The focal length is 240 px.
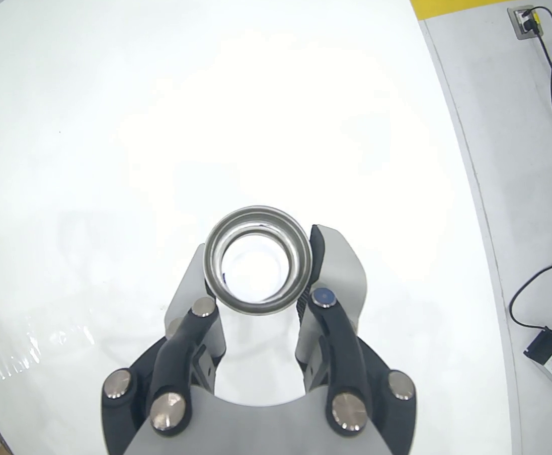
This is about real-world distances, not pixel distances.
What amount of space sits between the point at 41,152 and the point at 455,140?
1.066 feet

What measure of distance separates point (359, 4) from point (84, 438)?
439mm

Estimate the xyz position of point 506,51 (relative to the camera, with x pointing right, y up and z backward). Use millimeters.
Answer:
(804, 617, -790)

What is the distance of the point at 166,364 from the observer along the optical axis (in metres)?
0.07

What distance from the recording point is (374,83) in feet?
0.59

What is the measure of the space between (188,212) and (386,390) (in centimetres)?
16.7

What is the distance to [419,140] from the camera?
0.18 metres

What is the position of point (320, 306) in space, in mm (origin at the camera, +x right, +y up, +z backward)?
(14, -27, -79)

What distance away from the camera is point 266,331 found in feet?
0.63

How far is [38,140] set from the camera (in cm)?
18.5

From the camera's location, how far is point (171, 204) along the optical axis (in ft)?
0.61

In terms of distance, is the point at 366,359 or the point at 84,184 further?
the point at 84,184

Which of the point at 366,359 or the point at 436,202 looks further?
the point at 436,202

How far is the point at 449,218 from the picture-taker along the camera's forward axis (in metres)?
0.18

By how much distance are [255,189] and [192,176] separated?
0.162ft

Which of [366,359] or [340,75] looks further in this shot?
[340,75]

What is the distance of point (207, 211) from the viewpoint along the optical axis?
0.615 feet

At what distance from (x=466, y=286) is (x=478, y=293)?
0.038 feet

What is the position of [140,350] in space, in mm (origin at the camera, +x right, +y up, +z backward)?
(-114, -105, -197)

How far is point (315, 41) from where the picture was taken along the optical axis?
0.18m

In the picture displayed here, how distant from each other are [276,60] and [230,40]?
3.7 cm
